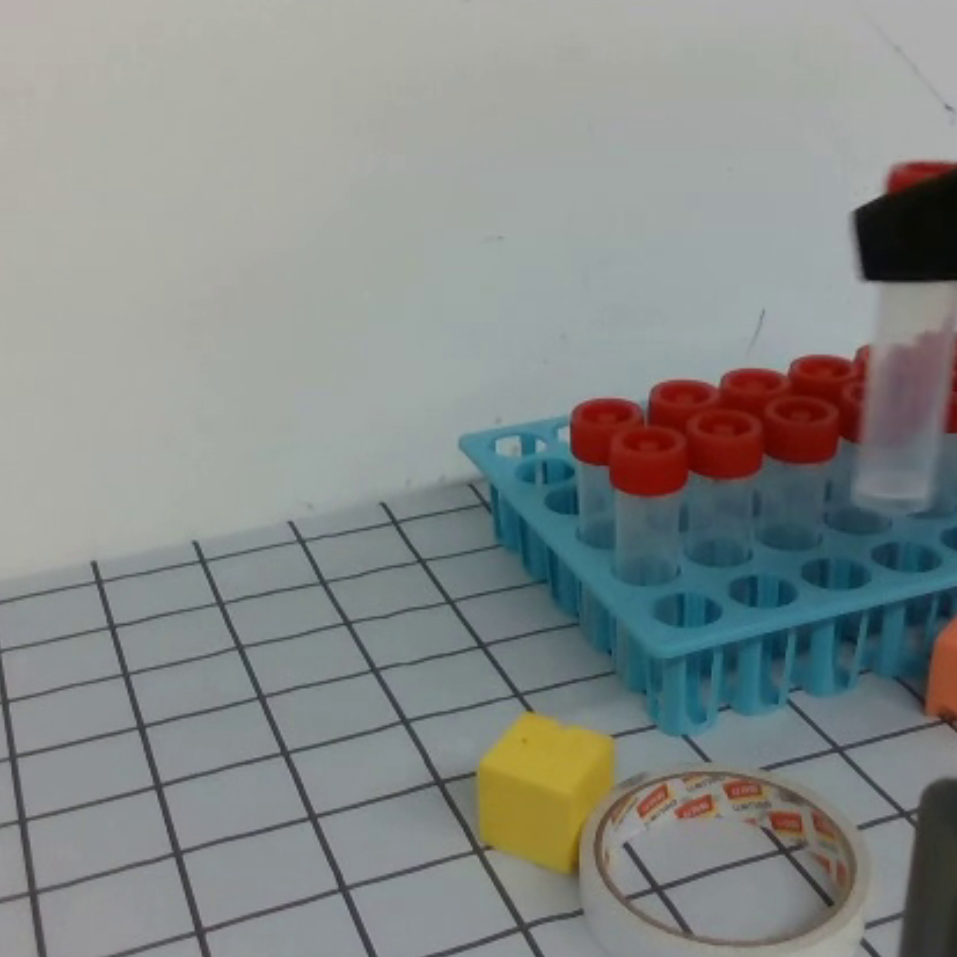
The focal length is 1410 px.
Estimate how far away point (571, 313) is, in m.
0.72
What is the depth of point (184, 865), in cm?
47.6
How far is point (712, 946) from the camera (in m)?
0.41
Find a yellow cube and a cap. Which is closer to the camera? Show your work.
Yellow cube: at (543, 775), depth ≈ 46.2 cm
Cap: at (601, 420), depth ≈ 55.5 cm
Depths: 46.2 < 55.5
Closer to the camera: yellow cube
